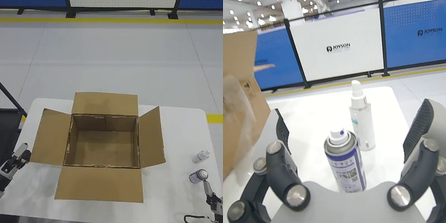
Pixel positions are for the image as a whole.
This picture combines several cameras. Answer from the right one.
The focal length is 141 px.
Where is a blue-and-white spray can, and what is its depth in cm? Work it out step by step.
Pixel: (345, 161)
Edges: (328, 163), (361, 156)
Span in the image = sqrt((361 - 328)**2 + (163 - 156)**2) = 34 px
Physical span ~ 4.1 cm
Depth = focal length * physical span / span in the image = 141 * 4.1 / 34 = 17.0 cm
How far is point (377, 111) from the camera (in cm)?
39.9
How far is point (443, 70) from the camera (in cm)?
215.4
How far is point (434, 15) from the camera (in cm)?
208.6
